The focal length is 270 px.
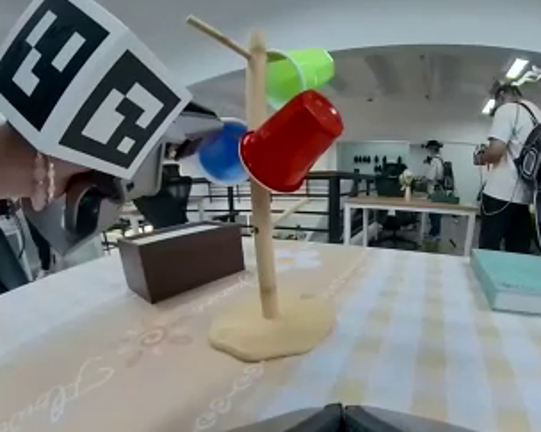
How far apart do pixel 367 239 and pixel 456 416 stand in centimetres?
315.0

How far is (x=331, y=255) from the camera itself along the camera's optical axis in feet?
2.02

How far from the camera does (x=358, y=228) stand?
3.15 meters

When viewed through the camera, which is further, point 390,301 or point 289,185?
point 390,301

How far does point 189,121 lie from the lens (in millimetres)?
226

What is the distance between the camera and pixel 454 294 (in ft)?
1.13

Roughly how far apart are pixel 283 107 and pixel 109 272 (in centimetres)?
59.7

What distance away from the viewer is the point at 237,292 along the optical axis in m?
0.44

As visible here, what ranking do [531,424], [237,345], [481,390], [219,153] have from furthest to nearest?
[219,153] > [237,345] > [481,390] > [531,424]

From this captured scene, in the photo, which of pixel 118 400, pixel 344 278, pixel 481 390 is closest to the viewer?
pixel 481 390

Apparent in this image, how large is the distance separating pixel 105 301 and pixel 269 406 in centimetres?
39.5

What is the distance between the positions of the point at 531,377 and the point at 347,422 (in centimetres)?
23.6

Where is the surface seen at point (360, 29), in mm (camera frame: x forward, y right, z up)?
(2250, 720, 1773)

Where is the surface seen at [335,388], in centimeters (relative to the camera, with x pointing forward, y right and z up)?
(19.7, 5.1, -14.9)

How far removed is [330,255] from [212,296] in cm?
30.1

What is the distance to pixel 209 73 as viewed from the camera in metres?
3.18

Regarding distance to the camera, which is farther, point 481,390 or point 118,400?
point 118,400

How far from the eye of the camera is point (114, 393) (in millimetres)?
218

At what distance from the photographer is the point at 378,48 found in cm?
225.2

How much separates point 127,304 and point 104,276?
0.737 feet

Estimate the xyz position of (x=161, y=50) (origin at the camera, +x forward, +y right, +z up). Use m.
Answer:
(3.487, -1.513, 2.201)

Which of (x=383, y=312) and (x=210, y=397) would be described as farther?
(x=383, y=312)

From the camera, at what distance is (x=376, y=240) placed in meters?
3.49
